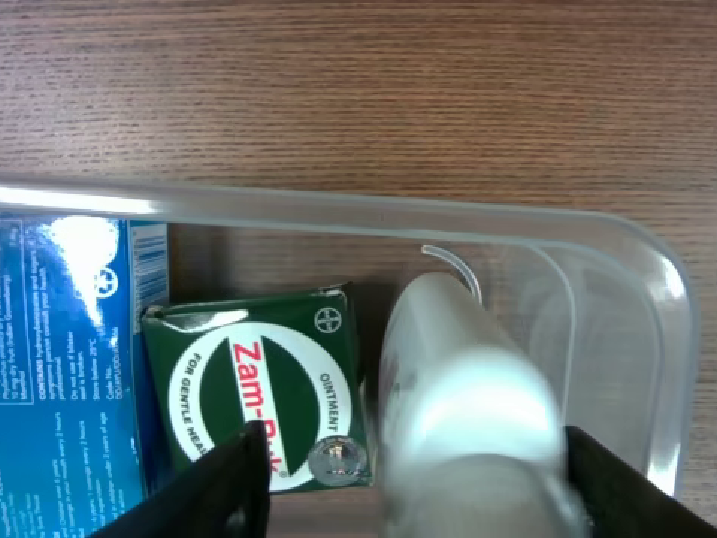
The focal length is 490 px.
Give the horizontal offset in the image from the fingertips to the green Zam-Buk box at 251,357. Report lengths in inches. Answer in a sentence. The lateral shift required before the jaws line up with the green Zam-Buk box at 251,357 is 2.0 in to the left.
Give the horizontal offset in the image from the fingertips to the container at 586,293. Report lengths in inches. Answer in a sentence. The lateral shift required before the jaws line up with the container at 586,293 is 2.4 in to the right.
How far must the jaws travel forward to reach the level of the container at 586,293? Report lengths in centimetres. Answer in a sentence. The forward offset of the container at 586,293 from the gripper's fingertips along the gripper's pointing direction is 9.0 cm.
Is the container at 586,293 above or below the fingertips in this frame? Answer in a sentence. The container at 586,293 appears above the fingertips in the frame.
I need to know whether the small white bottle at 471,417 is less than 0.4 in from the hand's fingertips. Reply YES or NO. NO.
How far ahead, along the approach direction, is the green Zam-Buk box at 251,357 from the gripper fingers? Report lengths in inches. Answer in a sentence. The green Zam-Buk box at 251,357 lies ahead of the gripper tips, along the gripper axis, by 1.9 in.
